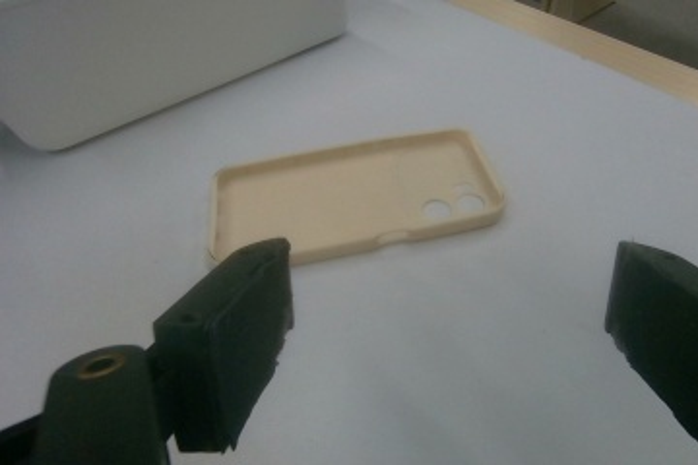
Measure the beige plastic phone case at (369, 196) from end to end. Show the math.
Physical span ≈ 17.0 cm
Edge pixels: (213, 225), (491, 174)
Apparent span = √((491 - 213)² + (225 - 174)²) = 283 px
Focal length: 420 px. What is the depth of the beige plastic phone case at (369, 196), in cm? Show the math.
Distance = focal length × physical span / apparent span = 420 × 17.0 / 283 = 25.2 cm
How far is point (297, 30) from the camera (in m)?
0.35
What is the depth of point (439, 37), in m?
0.39
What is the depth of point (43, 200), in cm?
26.0
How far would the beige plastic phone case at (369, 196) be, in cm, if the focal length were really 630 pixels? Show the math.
Distance = focal length × physical span / apparent span = 630 × 17.0 / 283 = 37.8 cm
